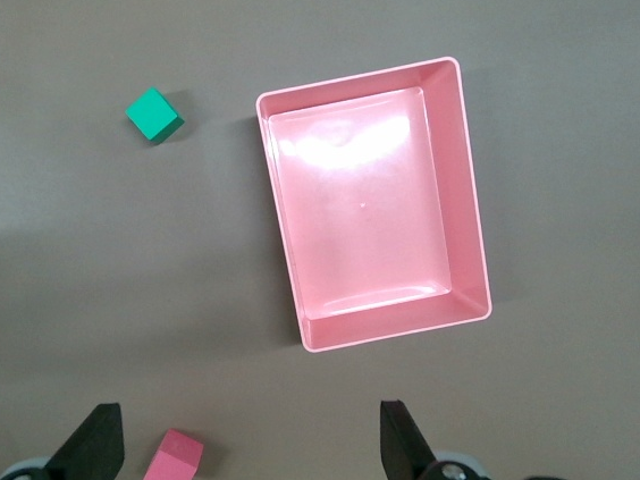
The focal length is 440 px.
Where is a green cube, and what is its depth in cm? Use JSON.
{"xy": [150, 112], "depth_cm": 56.2}
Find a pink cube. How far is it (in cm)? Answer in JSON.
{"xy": [176, 462], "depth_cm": 61.7}
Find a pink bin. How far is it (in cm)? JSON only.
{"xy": [367, 150], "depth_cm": 61.2}
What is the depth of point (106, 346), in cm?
65.4
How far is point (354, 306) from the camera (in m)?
0.645
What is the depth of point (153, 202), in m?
0.624
